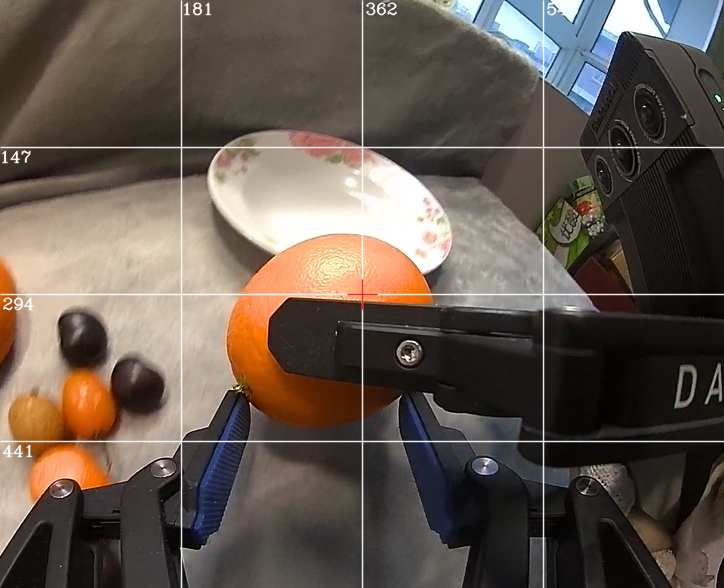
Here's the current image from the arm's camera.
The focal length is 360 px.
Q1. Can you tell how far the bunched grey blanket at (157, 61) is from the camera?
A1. Somewhere near 17.0 cm.

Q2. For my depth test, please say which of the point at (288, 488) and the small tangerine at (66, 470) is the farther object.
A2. The point at (288, 488), by depth.

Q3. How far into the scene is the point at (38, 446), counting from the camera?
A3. It's about 8.7 cm away.

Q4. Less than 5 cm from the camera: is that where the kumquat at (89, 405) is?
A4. Nope

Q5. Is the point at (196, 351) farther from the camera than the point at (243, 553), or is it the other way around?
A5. The point at (196, 351) is deeper.

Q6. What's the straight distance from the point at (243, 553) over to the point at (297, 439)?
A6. approx 5.8 cm

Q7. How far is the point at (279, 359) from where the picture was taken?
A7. Maybe 8.4 cm.

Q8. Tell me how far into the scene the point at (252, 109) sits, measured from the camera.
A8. Close to 24.9 cm.

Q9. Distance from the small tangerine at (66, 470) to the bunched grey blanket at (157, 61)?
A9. The distance is about 23.2 cm.

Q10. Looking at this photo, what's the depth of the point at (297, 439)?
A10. Looks like 15.0 cm.

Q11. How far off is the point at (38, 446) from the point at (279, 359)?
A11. My estimate is 11.1 cm.

